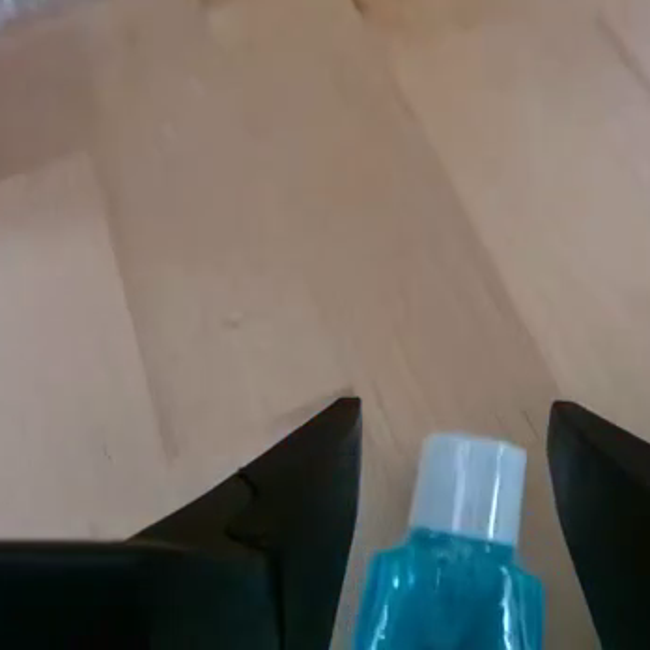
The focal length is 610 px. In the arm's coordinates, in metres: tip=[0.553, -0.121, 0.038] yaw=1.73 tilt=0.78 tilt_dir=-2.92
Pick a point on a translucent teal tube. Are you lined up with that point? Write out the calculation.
Translucent teal tube: at (449, 585)
Going straight down, the gripper lands at: (451, 449)
Error right in the image ≈ -0.001 m
Error up in the image ≈ -0.027 m
Image right, in the arm's axes = (cos(yaw), sin(yaw)) = (cos(1.73), sin(1.73)) = (-0.159, 0.987)
Image up, in the arm's axes = (-sin(yaw), cos(yaw)) = (-0.987, -0.159)
Move = error right × image right + error up × image up = -0.001 × (-0.159, 0.987) + (-0.027) × (-0.987, -0.159) = (0.027, 0.003) m
Goal = tip + move = (0.553, -0.121) + (0.027, 0.003) = (0.580, -0.118) m
Length of the move = √(0.027² + 0.003²) = 0.027 m
Lined up (within 0.02 m)? 0.027 ≥ 0.02, so no
